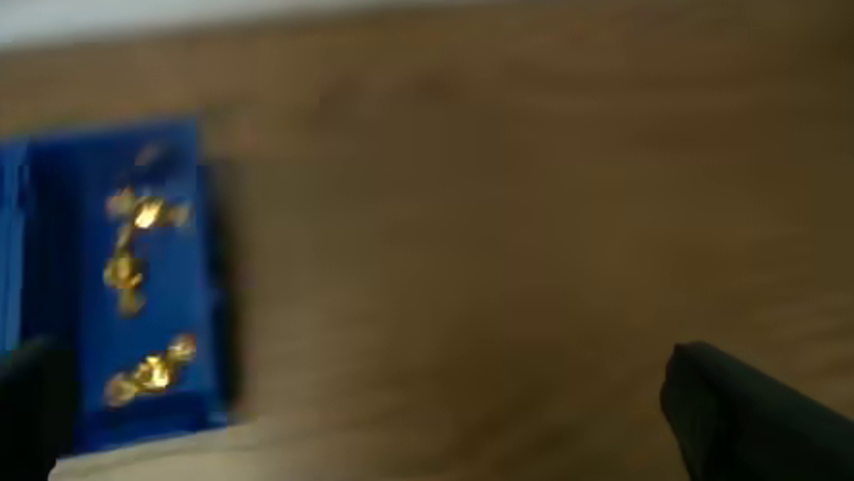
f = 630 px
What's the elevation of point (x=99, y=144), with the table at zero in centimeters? 7.1
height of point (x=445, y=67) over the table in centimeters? 0.0
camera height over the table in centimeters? 40.1
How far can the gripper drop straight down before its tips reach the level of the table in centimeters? 29.8
